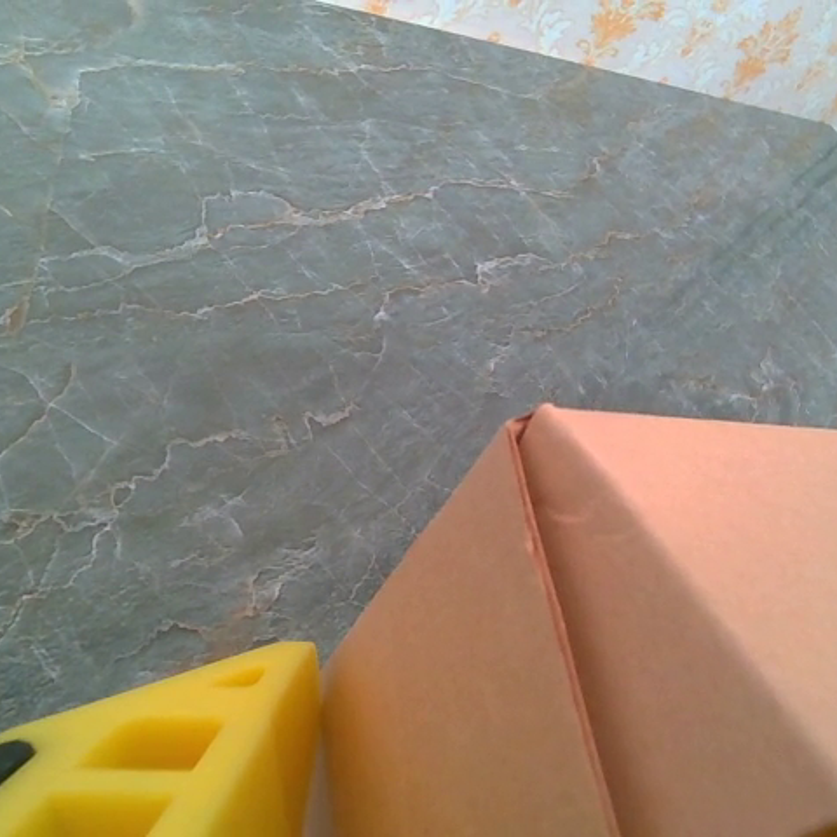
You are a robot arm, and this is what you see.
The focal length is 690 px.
Camera frame vertical offset sign from the gripper's centerline for the paper box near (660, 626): Up.
